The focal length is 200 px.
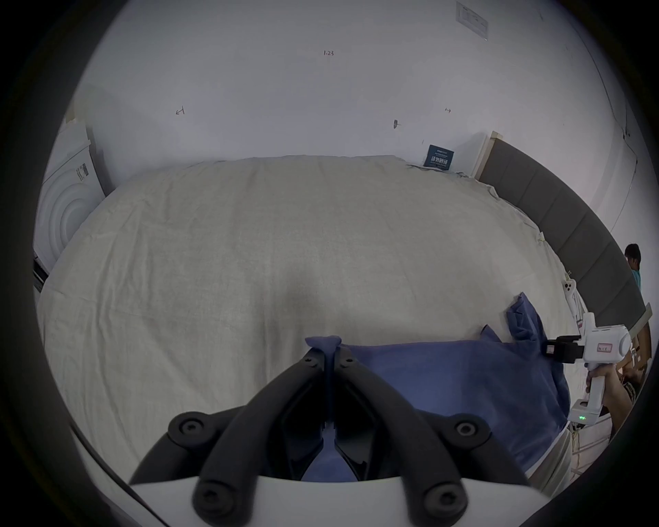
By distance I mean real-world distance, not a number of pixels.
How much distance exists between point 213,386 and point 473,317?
412 mm

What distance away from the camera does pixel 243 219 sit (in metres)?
0.382

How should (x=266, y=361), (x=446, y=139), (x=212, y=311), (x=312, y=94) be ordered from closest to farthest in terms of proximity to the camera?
(x=266, y=361) → (x=212, y=311) → (x=312, y=94) → (x=446, y=139)

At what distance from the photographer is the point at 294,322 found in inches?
9.82

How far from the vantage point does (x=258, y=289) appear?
0.904 ft

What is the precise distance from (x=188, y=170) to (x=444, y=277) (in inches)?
36.74

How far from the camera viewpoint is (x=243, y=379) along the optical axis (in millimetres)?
192

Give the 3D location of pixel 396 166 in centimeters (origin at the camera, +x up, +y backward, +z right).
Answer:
(41.2, -72.5, 27.9)

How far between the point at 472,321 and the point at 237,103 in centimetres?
102.7

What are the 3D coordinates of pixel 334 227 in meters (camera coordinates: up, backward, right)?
(0.075, -0.390, 0.008)

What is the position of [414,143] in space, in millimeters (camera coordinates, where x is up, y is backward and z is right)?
(600, -792, 422)

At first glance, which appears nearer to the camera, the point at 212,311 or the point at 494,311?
the point at 212,311

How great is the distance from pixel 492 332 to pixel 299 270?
1.130ft

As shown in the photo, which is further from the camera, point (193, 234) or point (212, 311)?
point (193, 234)

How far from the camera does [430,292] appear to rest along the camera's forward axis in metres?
0.304

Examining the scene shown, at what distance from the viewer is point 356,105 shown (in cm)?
64.3

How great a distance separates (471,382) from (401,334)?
13.1 cm

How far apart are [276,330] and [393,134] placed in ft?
3.093

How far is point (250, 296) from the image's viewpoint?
265mm

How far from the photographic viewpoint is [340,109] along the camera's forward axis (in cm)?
65.1

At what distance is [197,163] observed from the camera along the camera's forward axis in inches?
26.53

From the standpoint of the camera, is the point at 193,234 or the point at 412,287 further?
the point at 193,234

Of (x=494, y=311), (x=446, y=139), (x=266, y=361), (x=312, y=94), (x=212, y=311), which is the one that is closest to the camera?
(x=266, y=361)
